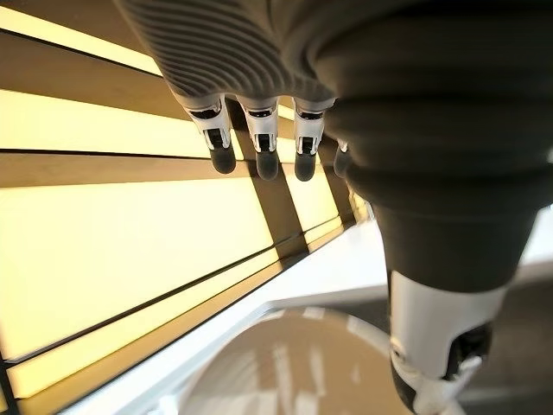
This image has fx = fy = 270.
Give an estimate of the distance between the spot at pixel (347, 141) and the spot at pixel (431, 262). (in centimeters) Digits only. 4.3
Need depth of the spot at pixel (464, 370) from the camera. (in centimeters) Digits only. 10.2
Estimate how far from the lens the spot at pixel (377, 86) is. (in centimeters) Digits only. 6.1
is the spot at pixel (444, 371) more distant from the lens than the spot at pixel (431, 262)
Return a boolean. true
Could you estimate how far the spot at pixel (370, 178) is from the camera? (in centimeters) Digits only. 7.5
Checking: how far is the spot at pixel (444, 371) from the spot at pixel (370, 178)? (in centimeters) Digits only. 8.7
